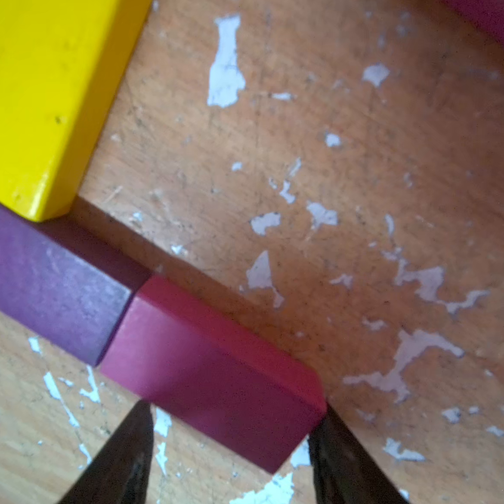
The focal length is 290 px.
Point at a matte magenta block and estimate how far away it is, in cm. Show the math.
Position in the image: (183, 356)
Edge pixels: (122, 319), (309, 431)
Size in pixels = sqrt((309 - 122)**2 + (431 - 319)**2) = 218 px
Physical size ~ 6.0 cm
Depth = focal length * physical size / size in pixels = 290 * 6.0 / 218 = 8.0 cm
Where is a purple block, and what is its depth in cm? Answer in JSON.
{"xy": [56, 279], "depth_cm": 7.9}
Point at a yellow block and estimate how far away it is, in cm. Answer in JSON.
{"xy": [45, 55], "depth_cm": 6.7}
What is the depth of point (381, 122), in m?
0.077
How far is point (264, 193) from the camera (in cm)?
8.4
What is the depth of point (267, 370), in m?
0.081
